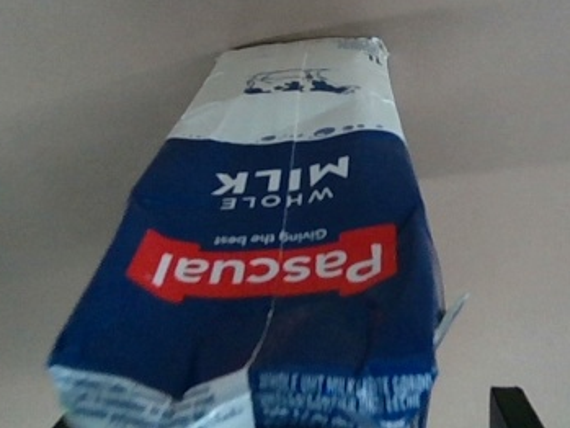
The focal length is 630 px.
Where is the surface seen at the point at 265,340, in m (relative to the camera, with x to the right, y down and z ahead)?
(-0.003, 0.021, 0.110)

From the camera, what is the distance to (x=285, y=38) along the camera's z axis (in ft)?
0.906

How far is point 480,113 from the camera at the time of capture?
287 mm

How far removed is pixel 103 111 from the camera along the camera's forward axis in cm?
30.4

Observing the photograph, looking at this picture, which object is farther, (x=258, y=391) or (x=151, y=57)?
(x=151, y=57)

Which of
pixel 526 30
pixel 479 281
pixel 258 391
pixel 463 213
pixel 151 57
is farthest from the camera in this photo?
pixel 479 281

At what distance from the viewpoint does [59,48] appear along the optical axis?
28.8cm

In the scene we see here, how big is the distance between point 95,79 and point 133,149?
0.038m

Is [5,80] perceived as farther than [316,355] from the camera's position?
Yes

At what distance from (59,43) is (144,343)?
0.214 metres

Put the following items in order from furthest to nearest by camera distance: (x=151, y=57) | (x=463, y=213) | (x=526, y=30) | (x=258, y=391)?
1. (x=463, y=213)
2. (x=151, y=57)
3. (x=526, y=30)
4. (x=258, y=391)

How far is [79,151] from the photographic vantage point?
0.318m

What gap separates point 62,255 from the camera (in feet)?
1.165

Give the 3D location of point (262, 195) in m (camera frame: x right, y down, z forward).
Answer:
(-0.005, -0.005, 0.153)

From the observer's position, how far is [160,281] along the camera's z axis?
0.128 meters

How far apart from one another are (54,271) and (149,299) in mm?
260

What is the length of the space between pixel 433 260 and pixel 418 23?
16.9cm

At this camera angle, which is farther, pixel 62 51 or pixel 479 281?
pixel 479 281

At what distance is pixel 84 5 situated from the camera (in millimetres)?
276

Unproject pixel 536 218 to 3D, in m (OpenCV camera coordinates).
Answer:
(0.130, 0.002, 0.316)

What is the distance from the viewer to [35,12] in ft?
0.918

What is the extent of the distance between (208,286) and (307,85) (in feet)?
0.348

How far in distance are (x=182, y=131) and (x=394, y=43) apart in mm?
123
